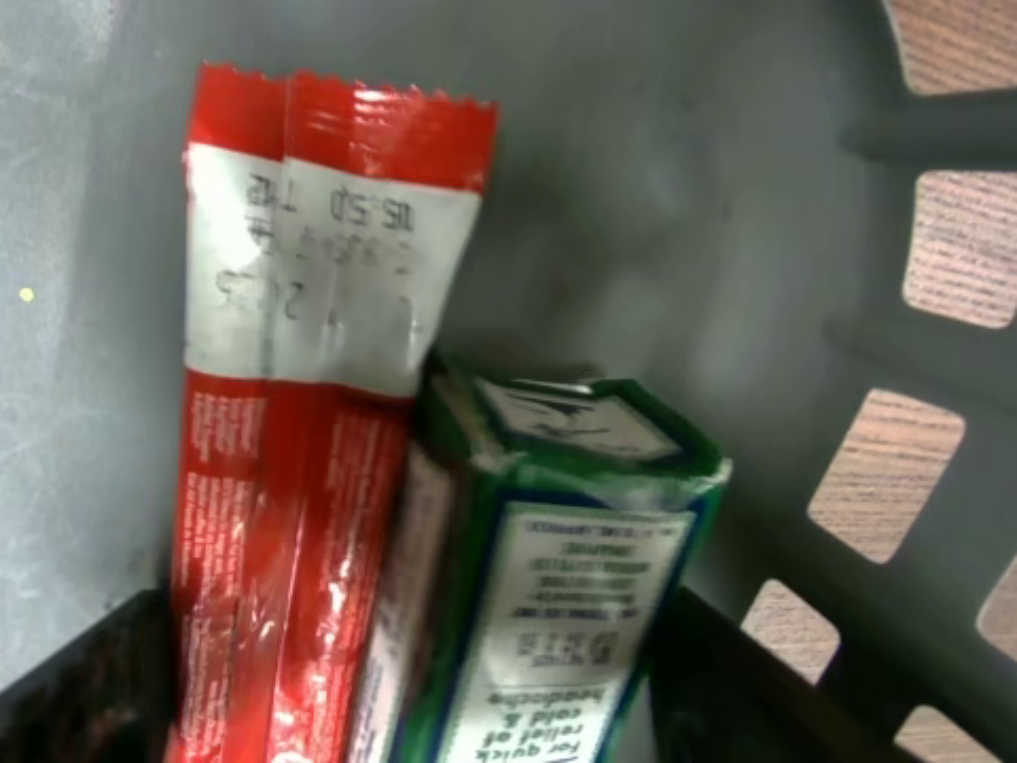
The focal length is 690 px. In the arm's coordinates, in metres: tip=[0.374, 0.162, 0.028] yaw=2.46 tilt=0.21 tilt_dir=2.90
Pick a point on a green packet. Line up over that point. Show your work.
Green packet: pixel (545, 670)
Spot straight below the gripper: (410, 625)
Gap right in the image: about 0.012 m
Gap up in the image: about 0.007 m (measured in the arm's xy plane; from this camera angle, the point appears below the landing spot)
Image right, in the arm's axes = (cos(yaw), sin(yaw)) = (cos(2.46), sin(2.46)) = (-0.777, 0.630)
Image up, in the arm's axes = (-sin(yaw), cos(yaw)) = (-0.630, -0.777)
Move = gap right * image right + gap up * image up = 0.012 * (-0.777, 0.630) + 0.007 * (-0.630, -0.777) = (-0.014, 0.002) m
Goal = tip + move = (0.374, 0.162) + (-0.014, 0.002) = (0.360, 0.164) m
Length of the move = sqrt((-0.014)^2 + 0.002^2) = 0.014 m
Lined up to begin with (within 0.02 m)? 0.014 < 0.02, so yes
